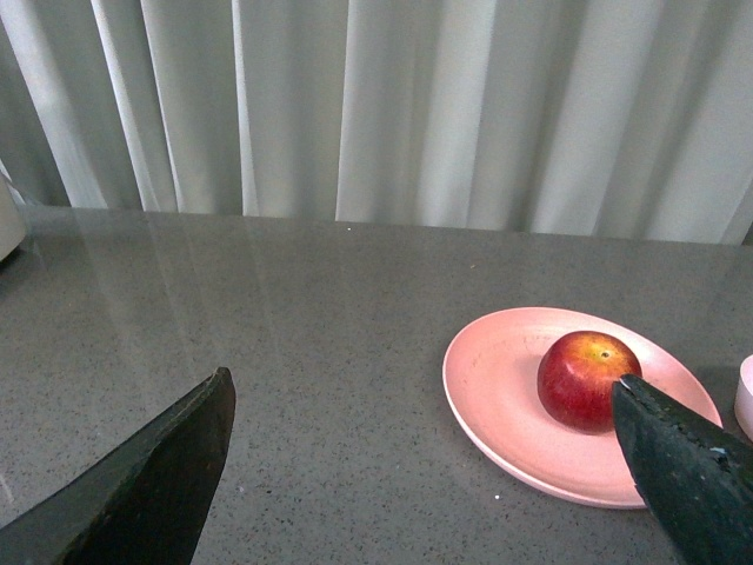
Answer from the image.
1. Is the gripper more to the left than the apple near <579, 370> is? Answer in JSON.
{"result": true}
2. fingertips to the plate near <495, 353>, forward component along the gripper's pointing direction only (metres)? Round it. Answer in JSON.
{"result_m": 0.29}
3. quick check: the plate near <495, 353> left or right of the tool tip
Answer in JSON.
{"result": "right"}
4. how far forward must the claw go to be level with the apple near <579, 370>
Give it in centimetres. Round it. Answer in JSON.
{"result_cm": 20}
